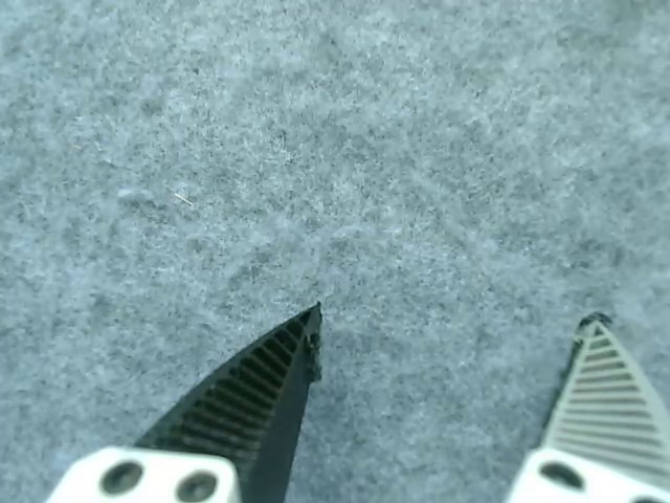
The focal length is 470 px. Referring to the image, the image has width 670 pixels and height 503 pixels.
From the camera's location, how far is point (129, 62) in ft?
0.478

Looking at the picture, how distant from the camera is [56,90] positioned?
0.148 meters

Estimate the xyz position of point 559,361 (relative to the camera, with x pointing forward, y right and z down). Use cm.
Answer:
(12.8, 6.1, 3.0)

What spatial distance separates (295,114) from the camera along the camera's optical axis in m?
0.139

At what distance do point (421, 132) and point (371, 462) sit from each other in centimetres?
9.4

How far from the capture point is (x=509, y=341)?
0.426 feet

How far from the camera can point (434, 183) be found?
0.439ft

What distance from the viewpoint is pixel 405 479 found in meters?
0.131

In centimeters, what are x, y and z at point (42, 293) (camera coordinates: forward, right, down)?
(14.4, -8.9, 1.3)

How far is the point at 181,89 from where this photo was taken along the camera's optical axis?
143mm

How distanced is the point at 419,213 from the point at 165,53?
0.091 metres

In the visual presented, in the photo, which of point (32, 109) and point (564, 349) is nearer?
point (564, 349)

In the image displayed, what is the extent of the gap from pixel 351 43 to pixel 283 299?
77 mm

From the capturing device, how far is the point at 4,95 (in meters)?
0.150

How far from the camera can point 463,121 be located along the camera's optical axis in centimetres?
13.4

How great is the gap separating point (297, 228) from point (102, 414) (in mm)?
80

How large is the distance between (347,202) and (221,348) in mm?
56

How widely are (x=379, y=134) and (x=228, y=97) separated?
0.046 meters

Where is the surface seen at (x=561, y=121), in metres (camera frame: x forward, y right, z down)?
(0.131, 0.063, -0.036)
